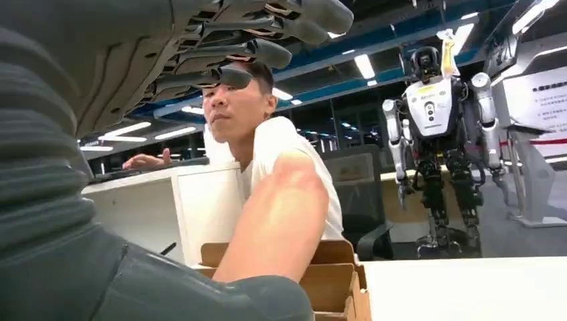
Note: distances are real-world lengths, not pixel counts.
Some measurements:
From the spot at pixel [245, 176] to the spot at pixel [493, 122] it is 176.3 centimeters.
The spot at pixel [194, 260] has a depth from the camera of 51.4 centimeters.
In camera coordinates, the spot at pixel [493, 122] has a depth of 174.8 centimeters.
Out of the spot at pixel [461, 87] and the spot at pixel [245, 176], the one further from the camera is the spot at pixel [461, 87].
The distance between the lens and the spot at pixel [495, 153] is 173.1 centimeters.
